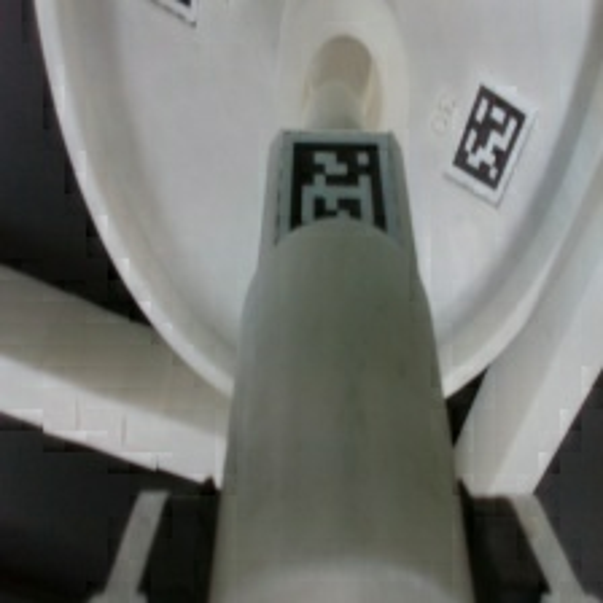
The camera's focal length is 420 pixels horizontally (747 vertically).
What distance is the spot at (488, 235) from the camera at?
179 mm.
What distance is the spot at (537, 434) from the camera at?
179 mm.
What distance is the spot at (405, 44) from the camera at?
153 mm.
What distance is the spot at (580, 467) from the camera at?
230 mm.
